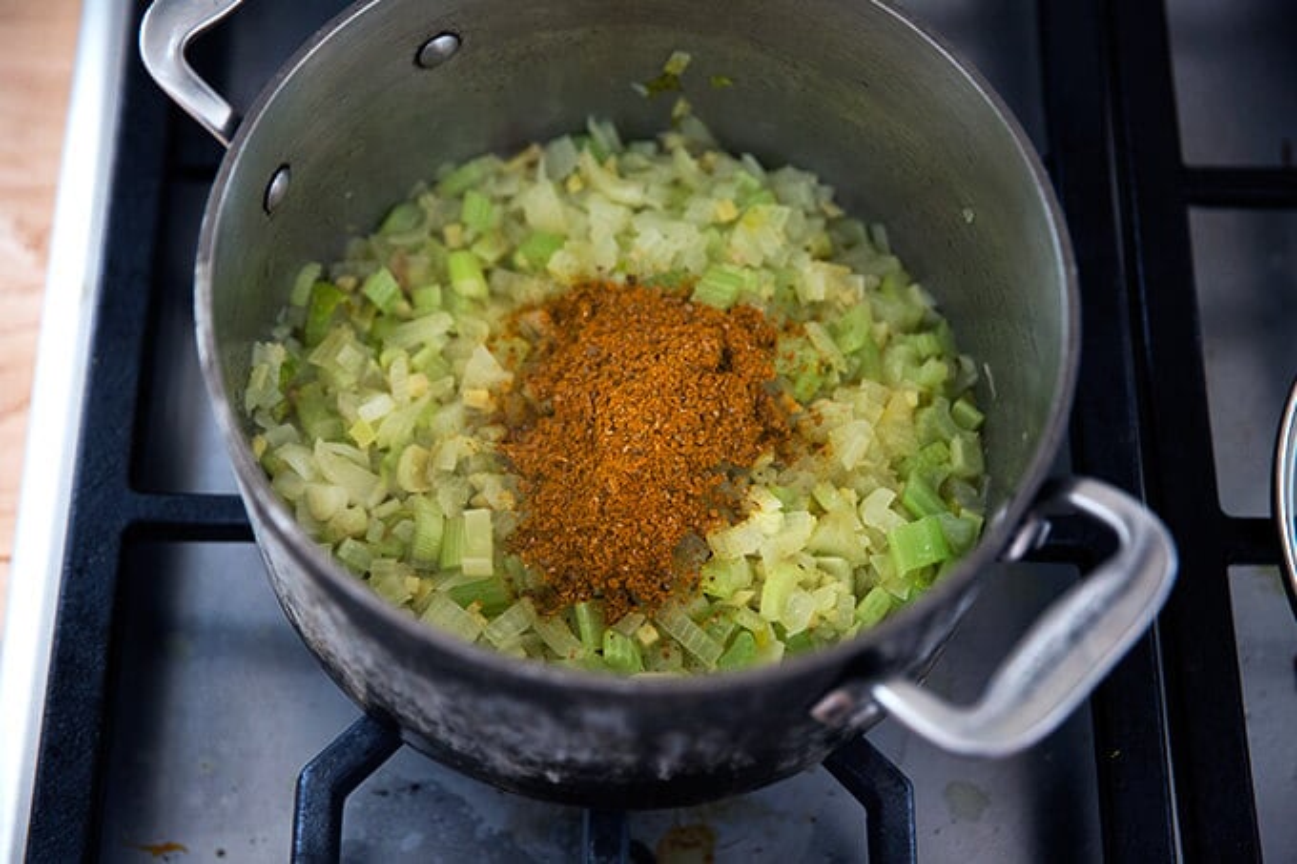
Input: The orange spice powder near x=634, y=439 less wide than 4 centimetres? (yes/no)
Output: no
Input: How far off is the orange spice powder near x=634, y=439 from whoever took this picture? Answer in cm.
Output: approx. 68.8 centimetres
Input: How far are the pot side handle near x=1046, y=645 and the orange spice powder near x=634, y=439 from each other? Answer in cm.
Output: approx. 17.2 centimetres
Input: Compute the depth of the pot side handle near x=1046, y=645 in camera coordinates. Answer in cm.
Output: approx. 57.1 centimetres
